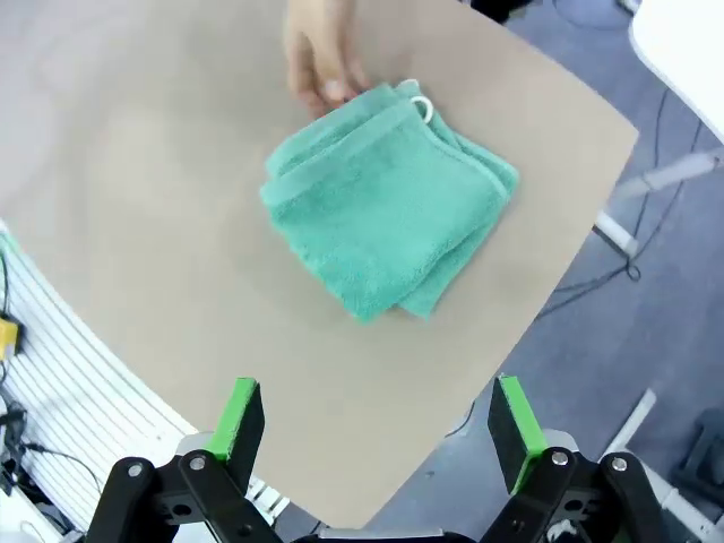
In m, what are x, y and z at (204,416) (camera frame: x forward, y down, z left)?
(0.441, 0.162, 0.188)

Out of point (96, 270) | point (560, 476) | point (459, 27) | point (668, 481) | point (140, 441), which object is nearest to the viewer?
point (560, 476)

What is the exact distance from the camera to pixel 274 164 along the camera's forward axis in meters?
0.375

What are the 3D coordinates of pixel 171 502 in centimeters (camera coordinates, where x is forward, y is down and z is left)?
(9.2, 6.1, 5.2)

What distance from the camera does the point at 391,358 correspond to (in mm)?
425

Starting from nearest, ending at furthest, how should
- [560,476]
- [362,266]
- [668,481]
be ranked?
[560,476], [362,266], [668,481]

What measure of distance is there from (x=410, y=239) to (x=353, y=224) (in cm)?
5.5

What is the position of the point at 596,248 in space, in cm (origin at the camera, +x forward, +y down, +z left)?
(124.7, -10.7, -79.7)

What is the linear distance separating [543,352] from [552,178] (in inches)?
39.79

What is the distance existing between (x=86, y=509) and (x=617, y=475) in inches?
36.30

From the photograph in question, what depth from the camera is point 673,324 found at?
4.014 feet

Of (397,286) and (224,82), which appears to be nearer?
(397,286)

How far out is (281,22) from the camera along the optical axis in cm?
42.7

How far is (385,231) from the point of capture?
0.385 metres

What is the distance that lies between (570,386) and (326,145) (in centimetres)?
126.5

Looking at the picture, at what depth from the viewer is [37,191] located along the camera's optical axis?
1.505ft

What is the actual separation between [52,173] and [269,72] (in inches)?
13.75

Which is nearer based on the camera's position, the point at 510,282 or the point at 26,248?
the point at 510,282

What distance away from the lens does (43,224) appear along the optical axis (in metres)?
0.458

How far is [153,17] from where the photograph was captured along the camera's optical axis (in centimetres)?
44.0

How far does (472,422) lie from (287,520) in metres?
0.742

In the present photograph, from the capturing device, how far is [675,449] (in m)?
1.219

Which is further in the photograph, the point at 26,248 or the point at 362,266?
the point at 26,248
